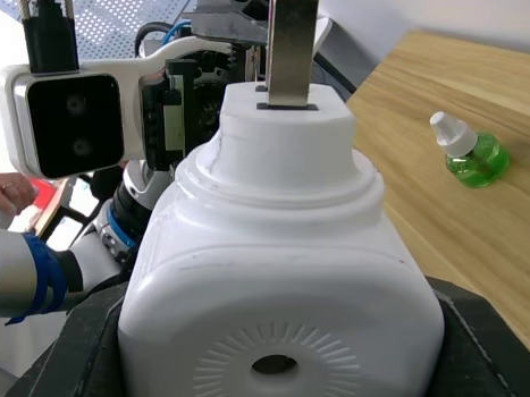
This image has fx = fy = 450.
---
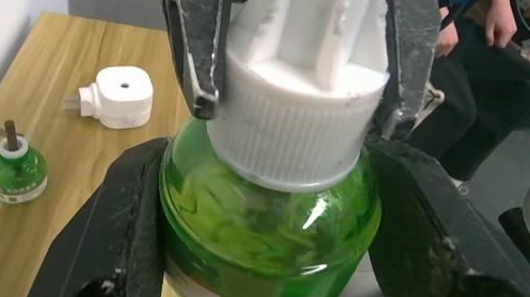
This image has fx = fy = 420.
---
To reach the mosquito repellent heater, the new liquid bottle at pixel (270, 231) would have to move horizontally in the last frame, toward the left.
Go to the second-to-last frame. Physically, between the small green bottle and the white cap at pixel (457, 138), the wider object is the small green bottle.
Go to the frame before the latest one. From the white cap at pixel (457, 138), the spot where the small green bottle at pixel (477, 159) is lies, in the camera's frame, 2.1 centimetres right, 1.7 centimetres down and 0.8 centimetres forward.
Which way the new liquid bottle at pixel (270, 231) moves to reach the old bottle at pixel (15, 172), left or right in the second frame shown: left.
